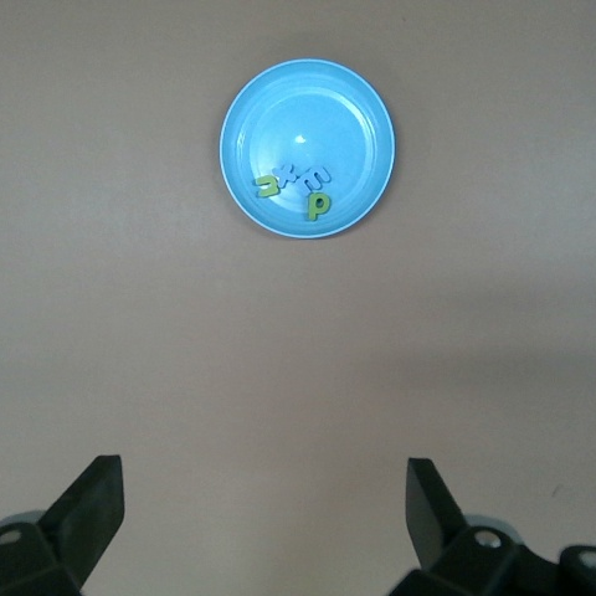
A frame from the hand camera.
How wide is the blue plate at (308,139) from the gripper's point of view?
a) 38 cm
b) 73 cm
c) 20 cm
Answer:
c
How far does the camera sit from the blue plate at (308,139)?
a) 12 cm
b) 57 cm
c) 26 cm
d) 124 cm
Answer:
b
